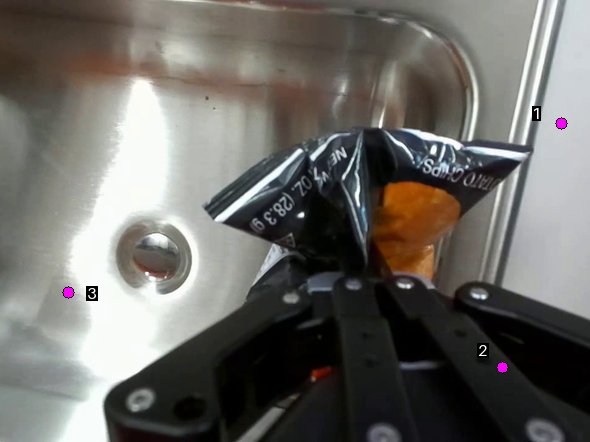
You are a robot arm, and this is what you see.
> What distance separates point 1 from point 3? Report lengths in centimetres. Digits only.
37.6
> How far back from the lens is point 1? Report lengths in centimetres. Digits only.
24.3
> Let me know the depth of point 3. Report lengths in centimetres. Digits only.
37.8
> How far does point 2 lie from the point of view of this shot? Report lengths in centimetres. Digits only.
8.9
